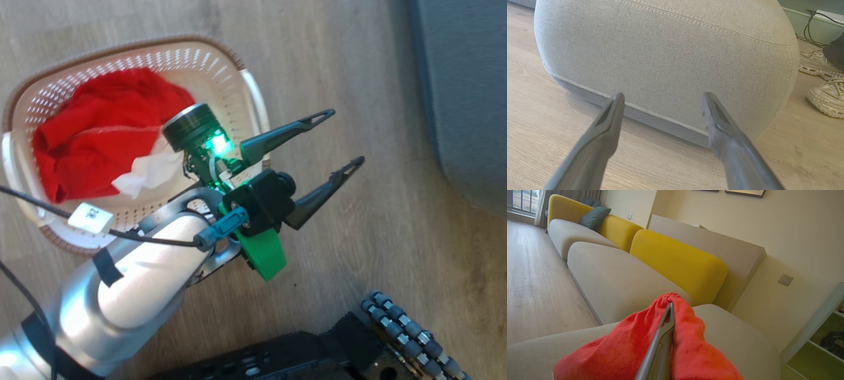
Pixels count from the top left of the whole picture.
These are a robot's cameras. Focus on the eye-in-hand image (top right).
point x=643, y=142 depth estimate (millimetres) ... 529
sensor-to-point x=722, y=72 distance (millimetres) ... 345
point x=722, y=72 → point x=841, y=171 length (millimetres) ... 546
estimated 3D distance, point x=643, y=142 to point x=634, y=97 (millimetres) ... 148
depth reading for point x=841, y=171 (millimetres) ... 600
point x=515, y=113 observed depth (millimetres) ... 506
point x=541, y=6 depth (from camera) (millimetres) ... 384
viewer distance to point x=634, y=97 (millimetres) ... 438
